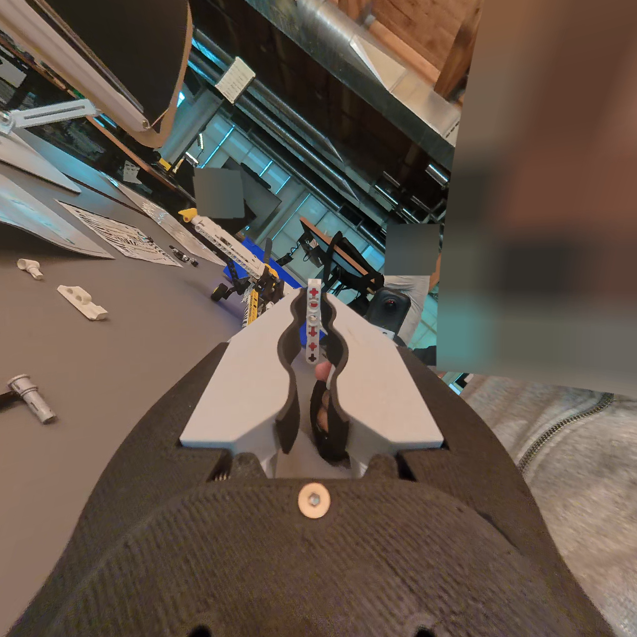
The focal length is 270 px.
estimated depth of point (124, 38): 0.32 metres
closest to lens, point (128, 108) or point (384, 163): point (128, 108)
distant one of point (174, 84), point (9, 604): point (174, 84)
line length point (9, 604) to point (417, 463): 0.12 metres
estimated 3D distance, point (384, 163) to point (187, 466): 5.14 metres
point (417, 463) observed depth: 0.06 metres
